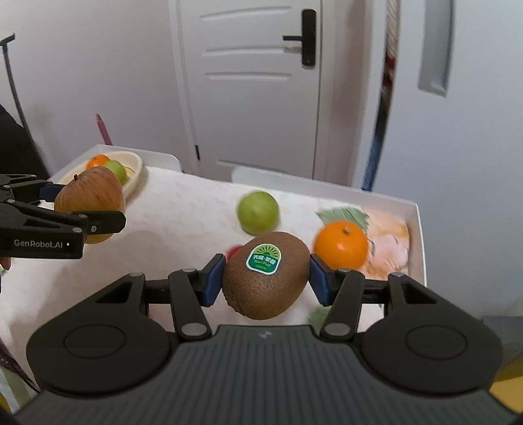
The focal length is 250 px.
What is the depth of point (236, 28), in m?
0.966
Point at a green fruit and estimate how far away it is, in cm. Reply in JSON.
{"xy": [258, 210], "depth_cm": 27.9}
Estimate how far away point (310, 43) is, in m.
0.894
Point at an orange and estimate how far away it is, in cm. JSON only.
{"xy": [342, 245], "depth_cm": 23.0}
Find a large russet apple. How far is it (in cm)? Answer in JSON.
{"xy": [95, 189], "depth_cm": 16.3}
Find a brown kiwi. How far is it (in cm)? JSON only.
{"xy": [258, 296], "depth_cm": 11.3}
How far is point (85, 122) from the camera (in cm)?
78.5
